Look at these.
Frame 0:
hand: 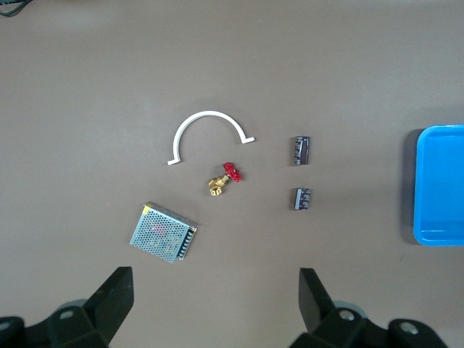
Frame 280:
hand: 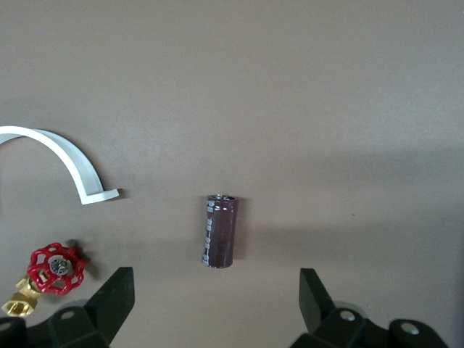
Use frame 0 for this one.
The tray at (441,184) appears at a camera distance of 63 cm.
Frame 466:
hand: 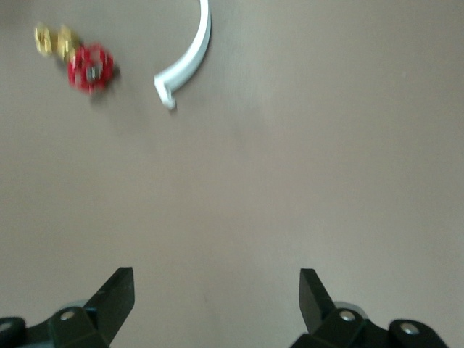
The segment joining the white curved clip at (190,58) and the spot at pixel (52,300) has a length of 33 cm.
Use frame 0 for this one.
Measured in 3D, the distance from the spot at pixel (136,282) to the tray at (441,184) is 75 cm.
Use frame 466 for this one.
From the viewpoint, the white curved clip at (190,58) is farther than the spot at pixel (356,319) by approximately 19 cm.
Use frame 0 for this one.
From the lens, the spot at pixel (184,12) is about 61 cm away.
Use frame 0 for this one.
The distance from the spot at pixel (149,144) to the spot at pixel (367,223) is 54 cm.
